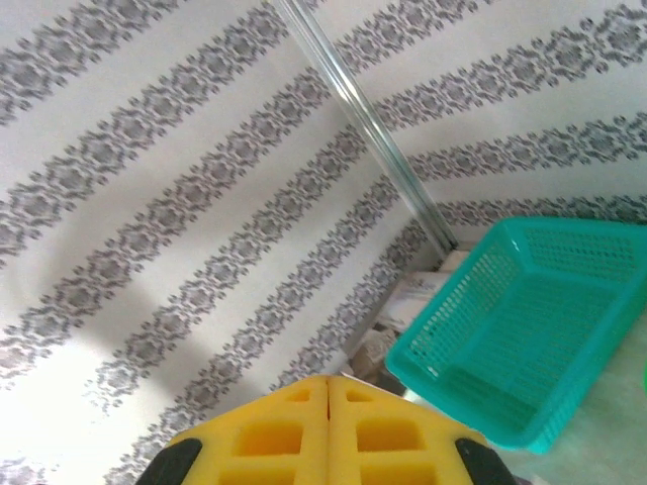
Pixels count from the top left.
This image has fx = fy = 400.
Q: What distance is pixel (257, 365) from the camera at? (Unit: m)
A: ~0.762m
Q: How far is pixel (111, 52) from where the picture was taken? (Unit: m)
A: ~0.596m
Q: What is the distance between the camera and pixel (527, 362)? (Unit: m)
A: ~0.596m
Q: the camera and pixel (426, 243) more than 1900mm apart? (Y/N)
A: N
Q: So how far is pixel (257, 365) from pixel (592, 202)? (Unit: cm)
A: ~64.4cm
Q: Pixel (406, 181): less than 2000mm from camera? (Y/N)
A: Y
